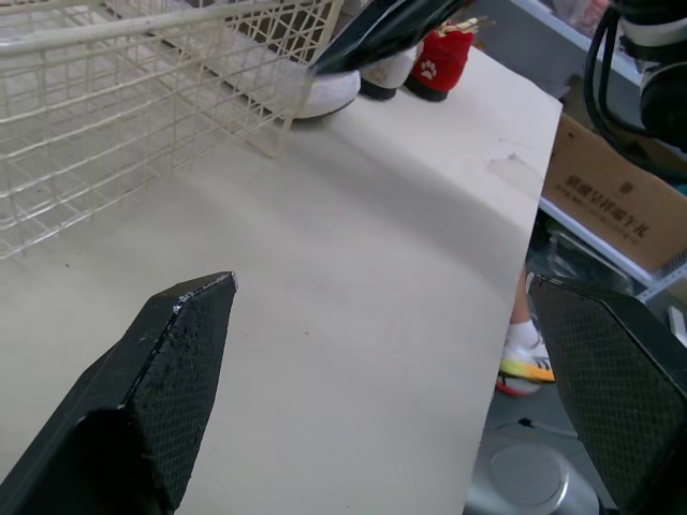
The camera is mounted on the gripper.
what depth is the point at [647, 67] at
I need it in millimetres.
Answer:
255mm
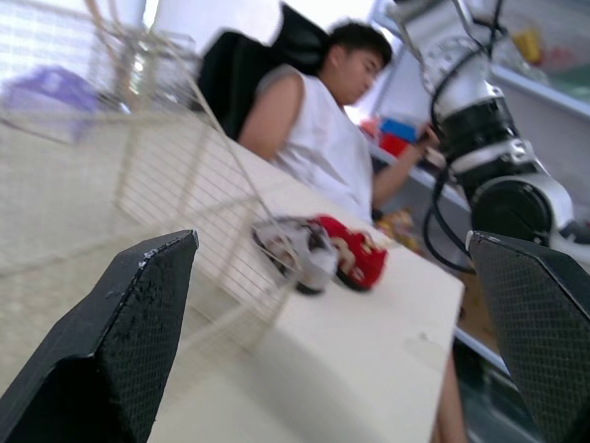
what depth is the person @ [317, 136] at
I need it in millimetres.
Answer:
1065mm
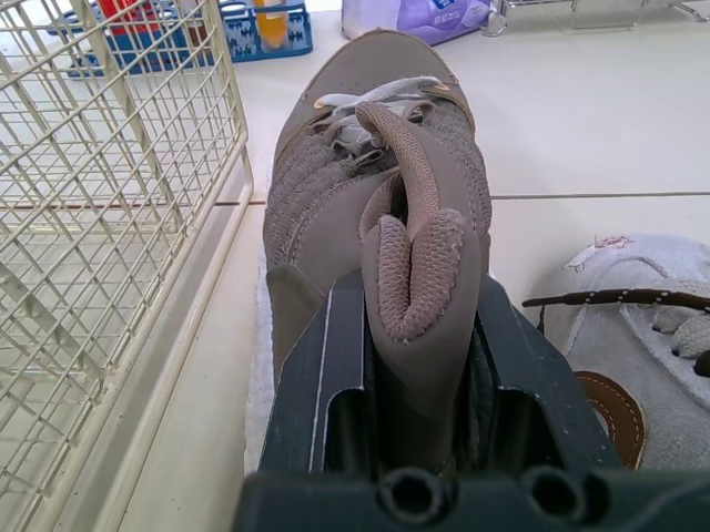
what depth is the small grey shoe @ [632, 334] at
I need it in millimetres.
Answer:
120mm
